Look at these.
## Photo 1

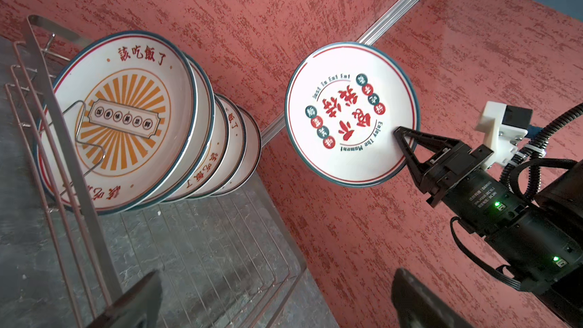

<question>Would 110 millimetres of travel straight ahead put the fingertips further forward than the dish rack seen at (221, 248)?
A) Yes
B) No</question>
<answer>B)</answer>
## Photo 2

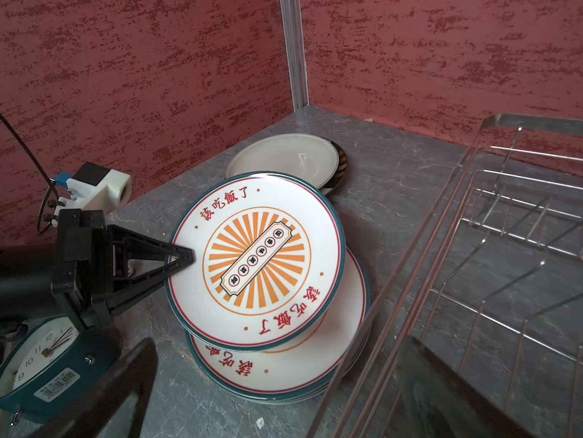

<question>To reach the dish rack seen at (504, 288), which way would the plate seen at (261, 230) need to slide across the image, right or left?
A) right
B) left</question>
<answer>A)</answer>
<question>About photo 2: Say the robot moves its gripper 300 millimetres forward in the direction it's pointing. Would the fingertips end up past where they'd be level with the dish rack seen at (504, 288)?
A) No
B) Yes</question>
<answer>B)</answer>
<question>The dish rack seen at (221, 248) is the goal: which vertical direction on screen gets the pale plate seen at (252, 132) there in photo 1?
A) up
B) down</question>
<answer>B)</answer>
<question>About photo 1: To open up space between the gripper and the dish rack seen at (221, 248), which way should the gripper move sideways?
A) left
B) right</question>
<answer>B)</answer>
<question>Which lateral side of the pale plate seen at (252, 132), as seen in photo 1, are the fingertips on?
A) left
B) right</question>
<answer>B)</answer>
